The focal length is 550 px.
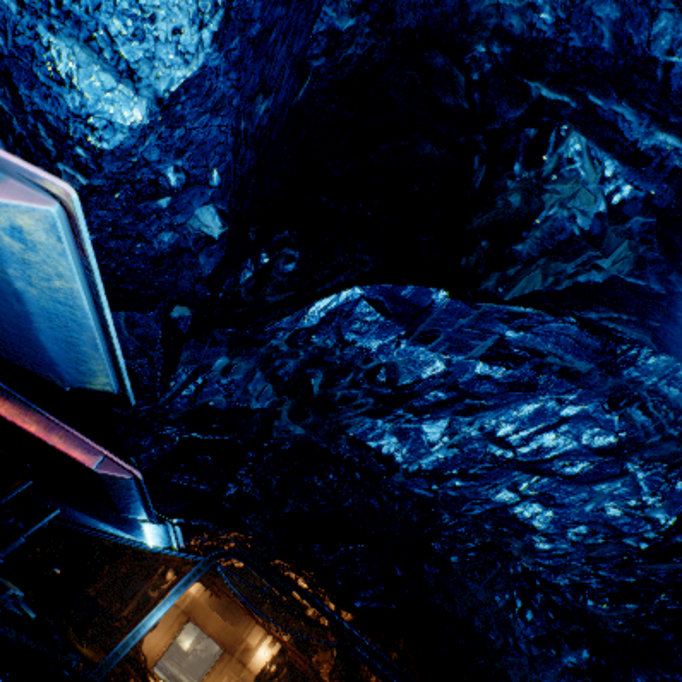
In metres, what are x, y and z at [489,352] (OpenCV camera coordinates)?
(0.95, 0.09, 3.72)

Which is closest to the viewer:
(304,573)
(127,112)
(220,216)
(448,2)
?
(127,112)

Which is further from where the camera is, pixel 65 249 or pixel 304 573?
pixel 304 573

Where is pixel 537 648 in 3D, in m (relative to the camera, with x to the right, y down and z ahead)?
(2.35, 3.75, 6.68)

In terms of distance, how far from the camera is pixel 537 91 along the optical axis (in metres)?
3.15

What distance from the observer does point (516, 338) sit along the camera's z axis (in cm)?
377

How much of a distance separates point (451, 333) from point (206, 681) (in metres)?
21.5

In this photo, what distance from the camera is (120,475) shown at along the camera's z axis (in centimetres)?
429

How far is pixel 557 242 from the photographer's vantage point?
351 cm

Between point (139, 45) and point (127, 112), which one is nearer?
point (139, 45)

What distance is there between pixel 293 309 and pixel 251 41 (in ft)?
8.29

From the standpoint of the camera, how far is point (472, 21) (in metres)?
2.90

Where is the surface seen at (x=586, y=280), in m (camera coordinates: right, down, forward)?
(1.59, -0.38, 3.83)

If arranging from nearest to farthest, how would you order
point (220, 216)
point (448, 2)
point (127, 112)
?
point (127, 112) < point (220, 216) < point (448, 2)

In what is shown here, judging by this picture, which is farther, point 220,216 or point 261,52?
point 220,216

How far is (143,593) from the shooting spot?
19156 mm

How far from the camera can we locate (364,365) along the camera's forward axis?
3762 mm

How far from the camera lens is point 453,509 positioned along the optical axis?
169 inches

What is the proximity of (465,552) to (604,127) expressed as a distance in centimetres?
572

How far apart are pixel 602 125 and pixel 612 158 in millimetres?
204

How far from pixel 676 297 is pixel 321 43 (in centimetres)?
263

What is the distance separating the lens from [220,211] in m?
2.56

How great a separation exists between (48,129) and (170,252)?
2.94 ft
